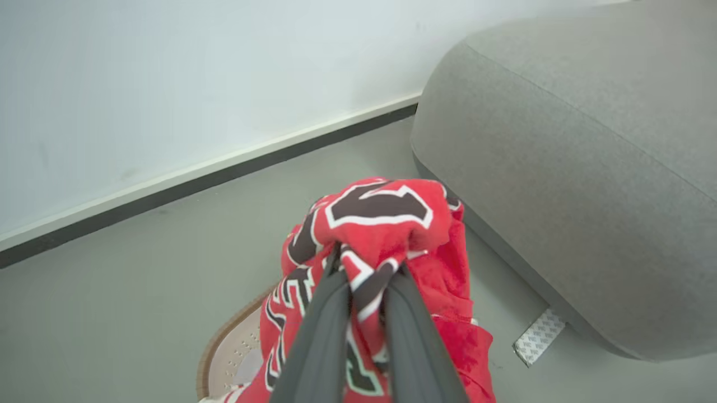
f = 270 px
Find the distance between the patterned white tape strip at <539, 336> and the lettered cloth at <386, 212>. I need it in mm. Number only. 560
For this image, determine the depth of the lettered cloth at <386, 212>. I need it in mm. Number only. 86
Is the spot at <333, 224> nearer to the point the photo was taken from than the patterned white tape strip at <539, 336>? yes
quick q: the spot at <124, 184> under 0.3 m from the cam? no
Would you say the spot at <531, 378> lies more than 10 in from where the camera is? yes
